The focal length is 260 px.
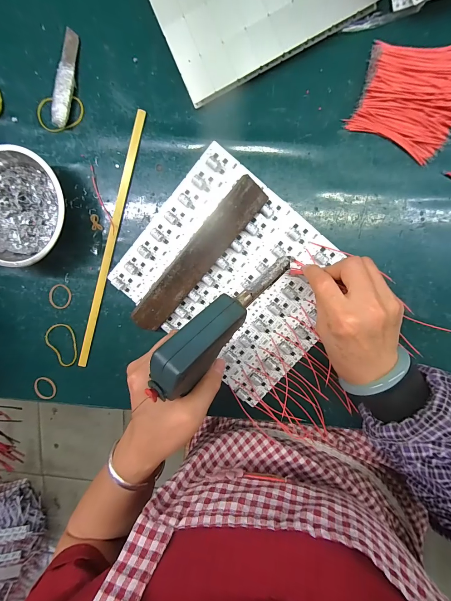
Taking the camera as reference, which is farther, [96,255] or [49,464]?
[49,464]

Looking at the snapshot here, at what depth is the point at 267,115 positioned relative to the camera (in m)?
0.287

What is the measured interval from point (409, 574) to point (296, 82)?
0.432 meters

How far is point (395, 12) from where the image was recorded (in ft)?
0.866

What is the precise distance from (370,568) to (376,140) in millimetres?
365

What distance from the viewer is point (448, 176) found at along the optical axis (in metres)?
0.276

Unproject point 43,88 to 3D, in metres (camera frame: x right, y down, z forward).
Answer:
(-0.215, -0.251, 0.307)

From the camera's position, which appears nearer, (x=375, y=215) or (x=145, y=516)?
(x=145, y=516)

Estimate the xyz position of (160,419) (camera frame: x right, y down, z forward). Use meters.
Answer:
(-0.052, 0.096, 0.210)

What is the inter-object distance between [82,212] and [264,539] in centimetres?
36.9

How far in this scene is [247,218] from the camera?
0.931 ft

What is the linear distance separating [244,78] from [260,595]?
0.451 metres

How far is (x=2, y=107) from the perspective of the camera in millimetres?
315

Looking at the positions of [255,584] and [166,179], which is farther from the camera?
[166,179]

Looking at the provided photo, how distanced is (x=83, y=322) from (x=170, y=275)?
5.49 inches

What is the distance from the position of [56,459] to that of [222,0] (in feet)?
5.525

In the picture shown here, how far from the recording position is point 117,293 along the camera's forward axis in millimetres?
322

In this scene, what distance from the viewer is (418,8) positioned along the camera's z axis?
0.262 m

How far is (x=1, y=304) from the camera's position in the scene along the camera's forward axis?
34.9 centimetres

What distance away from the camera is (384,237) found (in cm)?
28.7

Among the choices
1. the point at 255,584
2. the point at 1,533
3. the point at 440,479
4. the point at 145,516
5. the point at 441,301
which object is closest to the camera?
the point at 255,584

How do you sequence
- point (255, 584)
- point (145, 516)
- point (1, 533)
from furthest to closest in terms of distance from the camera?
point (1, 533)
point (145, 516)
point (255, 584)

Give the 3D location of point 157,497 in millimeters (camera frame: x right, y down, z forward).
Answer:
(-60, 174, 230)
